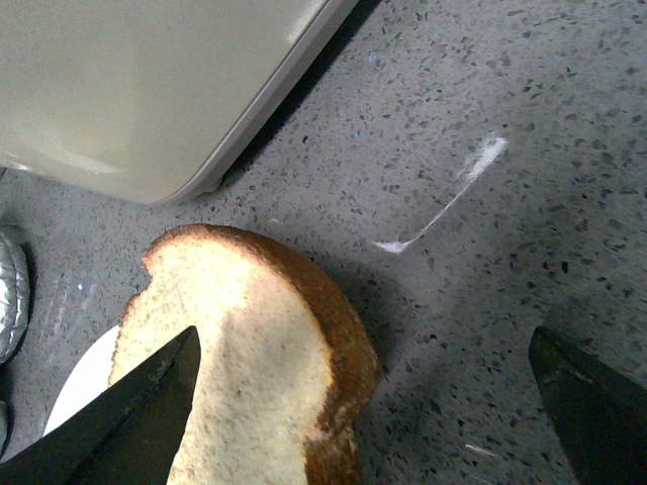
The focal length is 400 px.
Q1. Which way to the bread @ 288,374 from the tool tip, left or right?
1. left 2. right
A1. 1.

